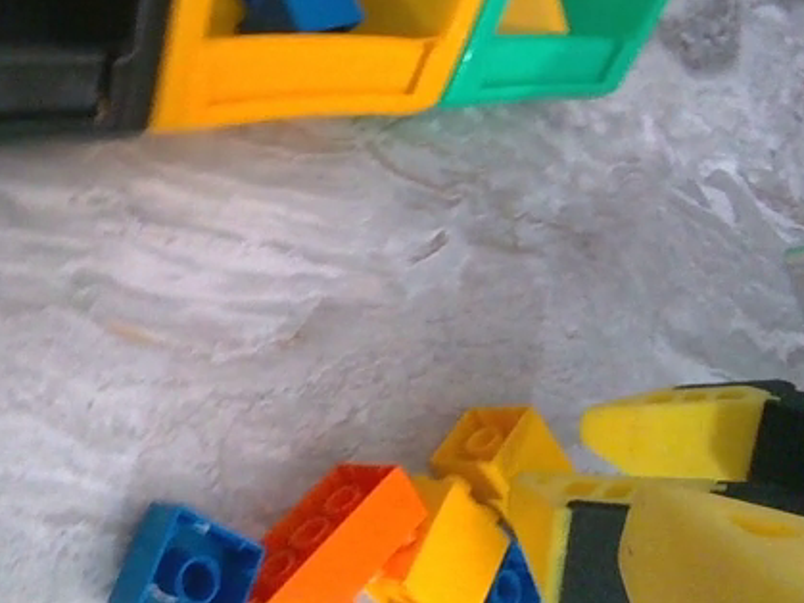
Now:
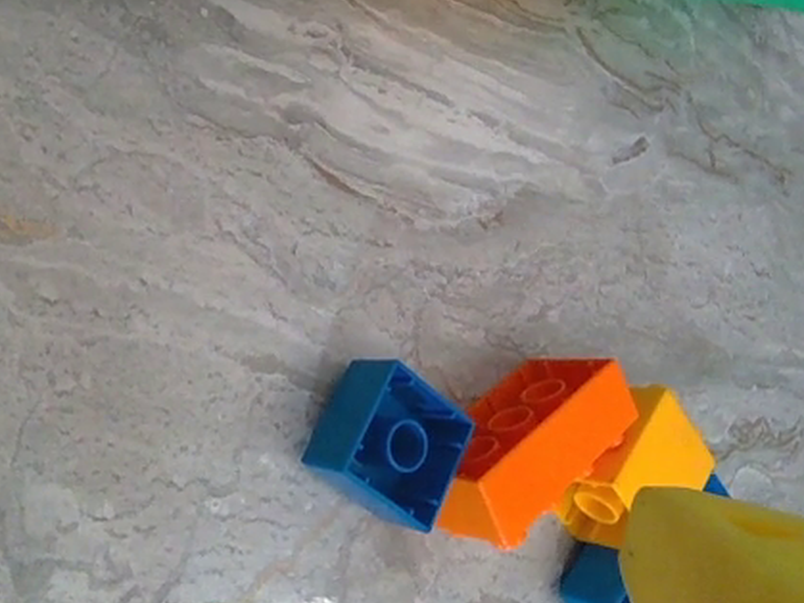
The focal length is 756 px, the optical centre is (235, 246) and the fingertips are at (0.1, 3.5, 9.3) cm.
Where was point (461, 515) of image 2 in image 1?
out of view
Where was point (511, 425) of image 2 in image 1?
[310, 538]
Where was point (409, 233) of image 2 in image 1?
[207, 368]
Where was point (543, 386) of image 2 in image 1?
[343, 494]
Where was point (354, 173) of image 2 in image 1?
[147, 322]
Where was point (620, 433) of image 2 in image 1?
[412, 530]
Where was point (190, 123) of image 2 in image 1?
out of view
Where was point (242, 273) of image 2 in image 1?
[39, 437]
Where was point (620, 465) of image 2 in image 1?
[411, 563]
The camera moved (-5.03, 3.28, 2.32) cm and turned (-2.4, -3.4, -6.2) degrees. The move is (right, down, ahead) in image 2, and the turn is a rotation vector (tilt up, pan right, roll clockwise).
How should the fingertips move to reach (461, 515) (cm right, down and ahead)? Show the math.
Match in image 1: out of view, so can't triangulate
Depth by eye ~ 19.6 cm
Right of the camera = (x - centre x) * depth / focal length = (461 - 235) * 19.6 / 756 = 5.9 cm
Down from the camera = (y - centre y) * depth / focal length = (515 - 246) * 19.6 / 756 = 7.0 cm
From the fingertips = (right, down, depth) - fingertips = (5.9, 7.0, 19.6) - (0.1, 3.5, 9.3) = (5.8, 3.5, 10.3) cm
Would closing now pinch that exact spot? no
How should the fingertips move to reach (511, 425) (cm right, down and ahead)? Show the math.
Match in image 1: (310, 538)
Lens distortion: small
Corrected for the turn = (310, 538) rotated by (2.4, 3.4, 6.2) degrees = (324, 513)
Disparity in x = 324 - 511 = -187 px
Pixels from centre = 324 - 235 = 89 px
Depth = (focal length * move right - pixels from centre * move ahead) / disparity = (756 * (-5.03) - 89 * 2.32) / (-187) = (-3802.68 - 206.48) / (-187) = -4009.16 / (-187) = 21.4 cm
Right of the camera = (x - centre x) * depth / focal length = (511 - 235) * 21.4 / 756 = 7.8 cm
Down from the camera = (y - centre y) * depth / focal length = (425 - 246) * 21.4 / 756 = 5.1 cm
From the fingertips = (right, down, depth) - fingertips = (7.8, 5.1, 21.4) - (0.1, 3.5, 9.3) = (7.7, 1.6, 12.1) cm
Would closing now pinch that exact spot? no
